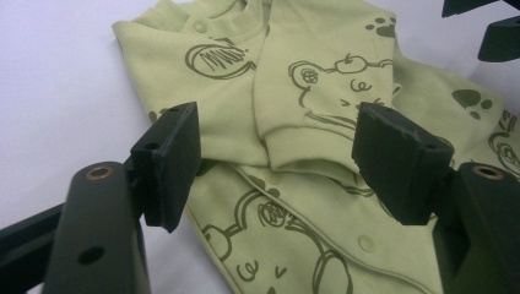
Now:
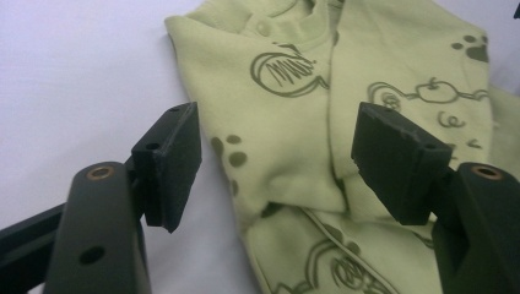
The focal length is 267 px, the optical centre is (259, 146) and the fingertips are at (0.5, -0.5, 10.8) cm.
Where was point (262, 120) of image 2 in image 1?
[193, 97]
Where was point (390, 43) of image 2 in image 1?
[314, 30]
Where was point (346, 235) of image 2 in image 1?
[269, 183]
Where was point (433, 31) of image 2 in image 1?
[349, 17]
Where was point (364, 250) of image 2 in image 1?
[284, 194]
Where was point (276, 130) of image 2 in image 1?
[205, 103]
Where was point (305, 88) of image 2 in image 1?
[237, 72]
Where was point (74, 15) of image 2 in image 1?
[34, 28]
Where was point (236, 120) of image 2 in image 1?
[170, 98]
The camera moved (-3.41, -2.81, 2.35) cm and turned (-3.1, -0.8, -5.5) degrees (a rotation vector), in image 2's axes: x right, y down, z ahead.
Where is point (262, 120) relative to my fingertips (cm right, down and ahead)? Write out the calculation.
Match in image 1: (193, 97)
Lens distortion: small
Corrected for the turn = (193, 97) rotated by (3.1, 0.8, 5.5) degrees = (202, 76)
Disparity in x = 202 - 262 = -60 px
Pixels from centre = 202 - 259 = -57 px
Depth = (focal length * move right - pixels from centre * move ahead) / disparity = (267 * (-3.41) - (-57) * 2.35) / (-60) = (-910.47 - (-133.95)) / (-60) = -776.52 / (-60) = 12.9 cm
Right of the camera = (x - centre x) * depth / focal length = (262 - 259) * 12.9 / 267 = 0.1 cm
Down from the camera = (y - centre y) * depth / focal length = (120 - 146) * 12.9 / 267 = -1.3 cm
Offset = (right, down, depth) - fingertips = (0.1, -1.3, 12.9) - (0.5, -0.5, 10.8) = (-0.4, -0.8, 2.1) cm
Between the fingers? no
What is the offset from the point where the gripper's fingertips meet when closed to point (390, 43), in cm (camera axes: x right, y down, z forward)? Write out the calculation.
Match in image 1: (314, 30)
Lens distortion: small
Corrected for the turn = (314, 30) rotated by (3.1, 0.8, 5.5) degrees = (331, 18)
Disparity in x = 331 - 390 = -59 px
Pixels from centre = 331 - 259 = 72 px
Depth = (focal length * move right - pixels from centre * move ahead) / disparity = (267 * (-3.41) - 72 * 2.35) / (-59) = (-910.47 - 169.2) / (-59) = -1079.67 / (-59) = 18.3 cm
Right of the camera = (x - centre x) * depth / focal length = (390 - 259) * 18.3 / 267 = 9.0 cm
Down from the camera = (y - centre y) * depth / focal length = (43 - 146) * 18.3 / 267 = -7.1 cm
Offset = (right, down, depth) - fingertips = (9.0, -7.1, 18.3) - (0.5, -0.5, 10.8) = (8.5, -6.6, 7.5) cm
Between the fingers? no
